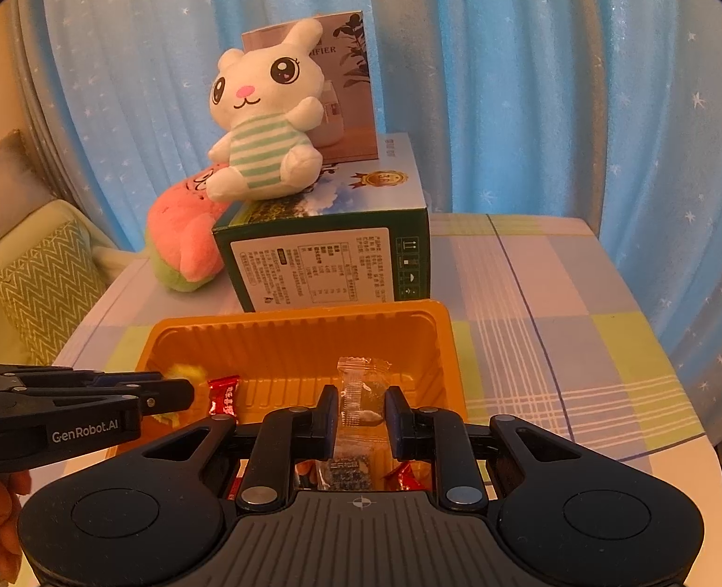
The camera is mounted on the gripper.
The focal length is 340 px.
Of the point at (418, 42) and the point at (497, 379), the one in front from the camera's view is the point at (497, 379).
The point at (586, 55) has a depth from the camera of 31.1 centimetres.
In camera coordinates, the point at (440, 79) has a depth of 41.9 centimetres.
Between the point at (559, 384) and the point at (221, 38), the one that comes first in depth is the point at (559, 384).
